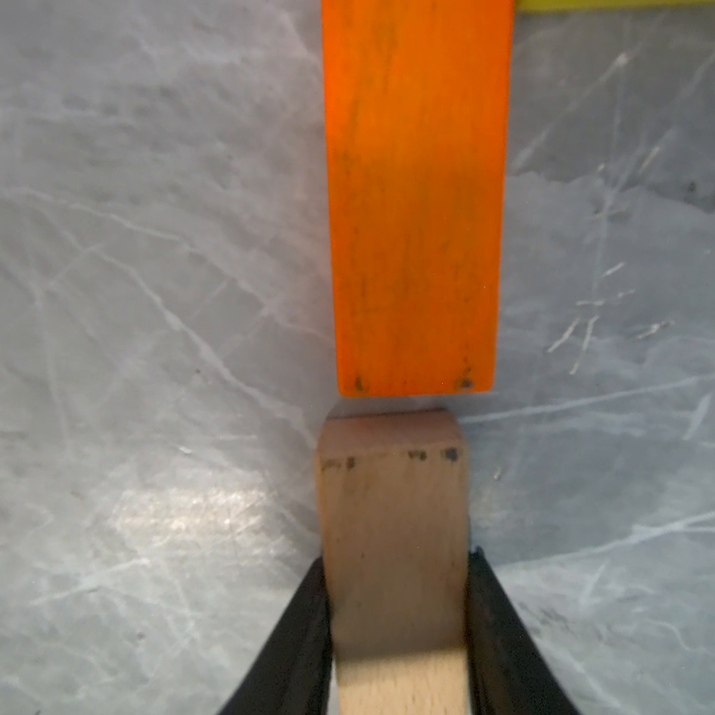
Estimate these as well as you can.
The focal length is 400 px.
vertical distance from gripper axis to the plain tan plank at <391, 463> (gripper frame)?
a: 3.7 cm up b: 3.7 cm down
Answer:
a
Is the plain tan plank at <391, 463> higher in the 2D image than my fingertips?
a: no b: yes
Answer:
b
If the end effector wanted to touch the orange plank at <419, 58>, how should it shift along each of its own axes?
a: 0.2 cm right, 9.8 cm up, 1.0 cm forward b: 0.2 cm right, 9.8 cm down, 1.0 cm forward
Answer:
a
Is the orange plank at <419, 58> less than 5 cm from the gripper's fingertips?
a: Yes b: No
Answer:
b
